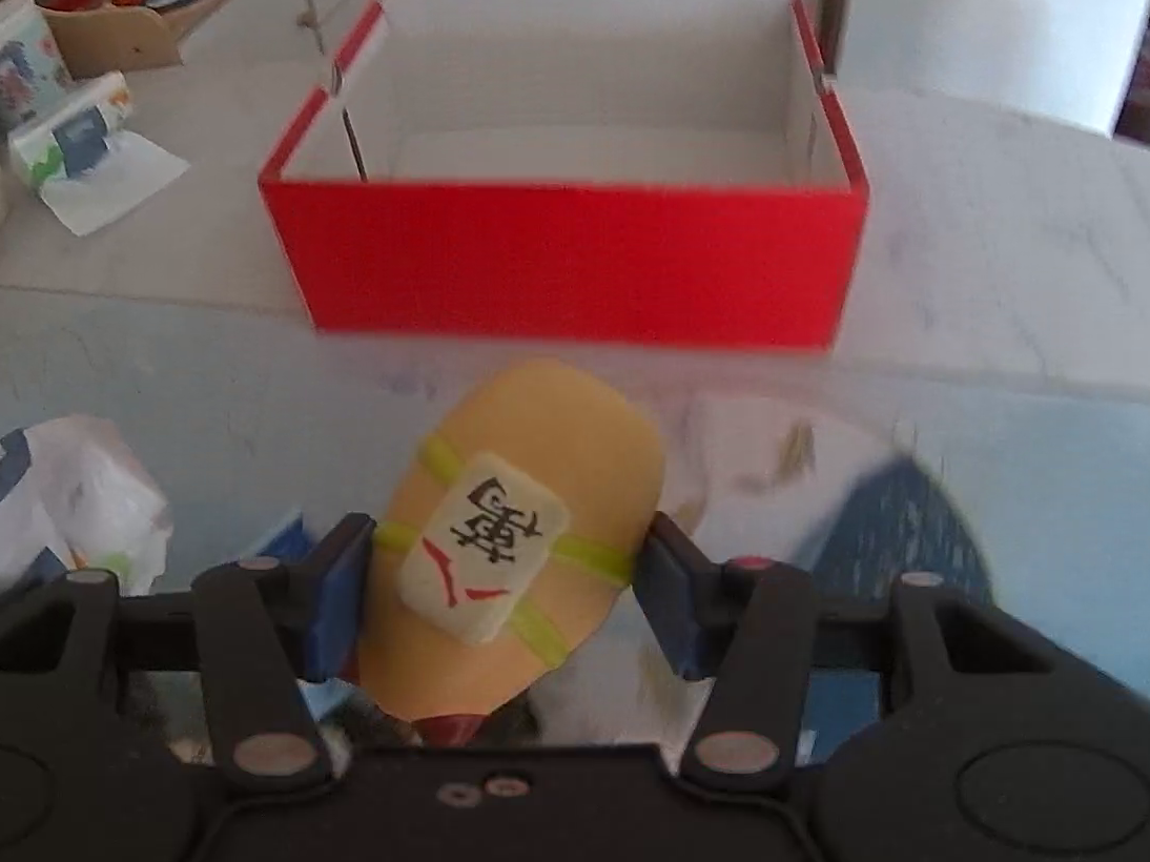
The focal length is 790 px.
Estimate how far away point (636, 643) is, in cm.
29.6
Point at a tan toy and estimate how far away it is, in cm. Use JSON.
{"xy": [511, 531], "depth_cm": 11.7}
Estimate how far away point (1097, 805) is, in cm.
4.0
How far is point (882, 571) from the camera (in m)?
0.300
